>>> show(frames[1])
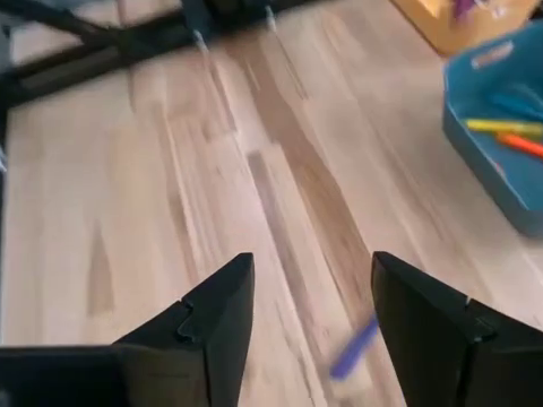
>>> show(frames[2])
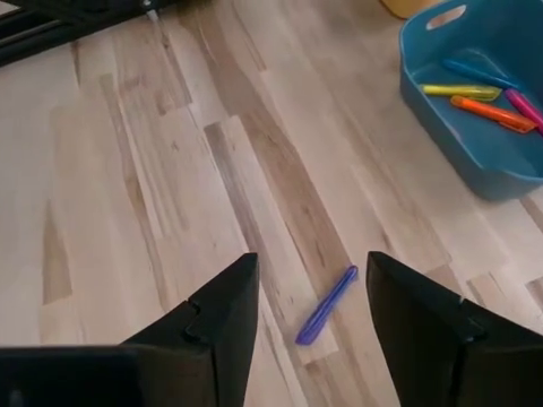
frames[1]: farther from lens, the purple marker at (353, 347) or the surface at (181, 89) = surface at (181, 89)
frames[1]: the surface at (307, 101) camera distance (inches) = 19
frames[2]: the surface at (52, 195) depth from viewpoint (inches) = 17
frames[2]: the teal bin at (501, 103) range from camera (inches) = 16
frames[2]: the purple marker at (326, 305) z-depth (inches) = 13
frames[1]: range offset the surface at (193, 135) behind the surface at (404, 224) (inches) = 4
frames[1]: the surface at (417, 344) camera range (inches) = 3
